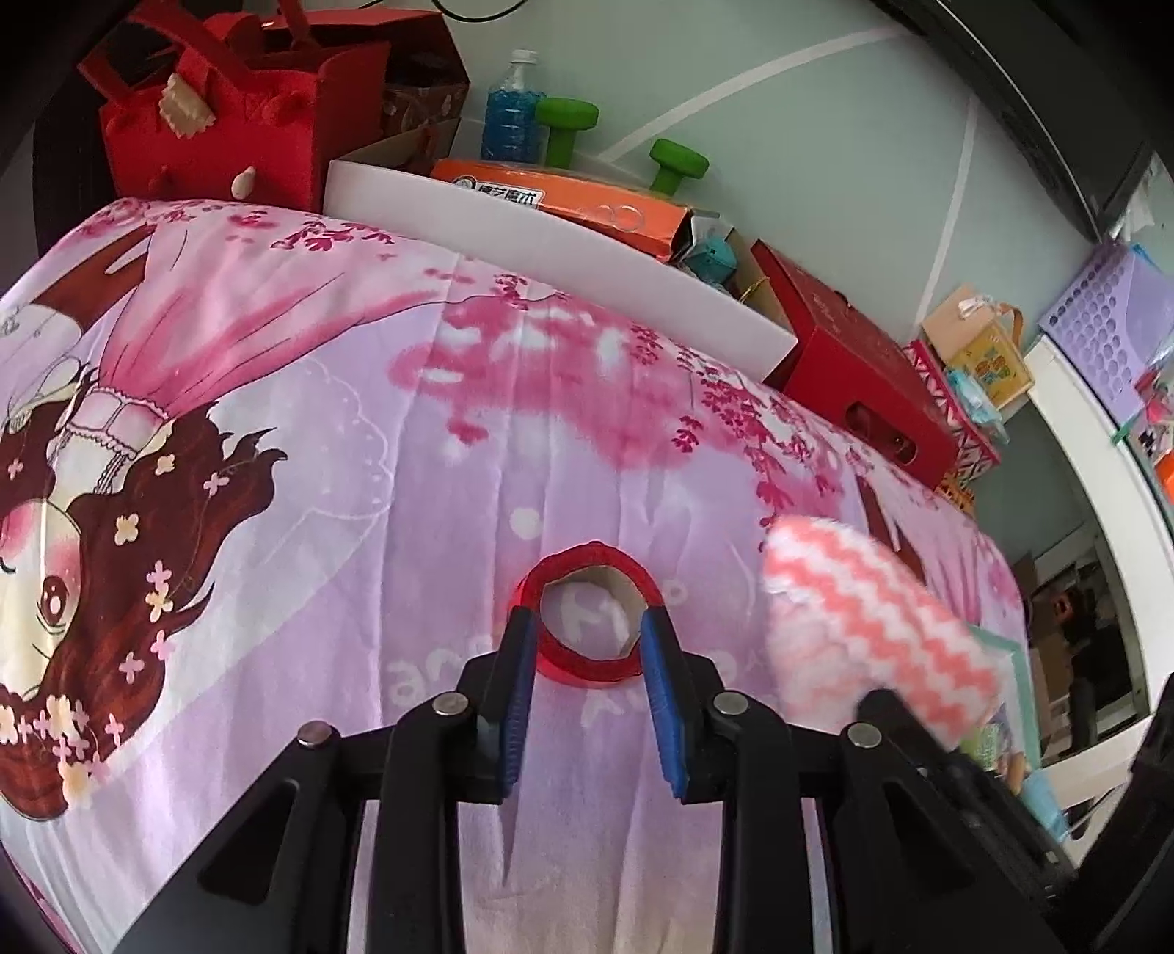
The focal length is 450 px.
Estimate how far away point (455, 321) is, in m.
0.220
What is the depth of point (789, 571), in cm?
14.7
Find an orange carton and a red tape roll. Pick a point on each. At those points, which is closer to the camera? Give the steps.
Orange carton: pixel (650, 223), depth ≈ 27.2 cm
Red tape roll: pixel (593, 561), depth ≈ 16.4 cm
Comparison: 16.4 < 27.2
Closer: red tape roll
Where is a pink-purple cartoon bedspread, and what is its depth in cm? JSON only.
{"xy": [291, 448], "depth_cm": 14.6}
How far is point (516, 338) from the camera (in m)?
0.231
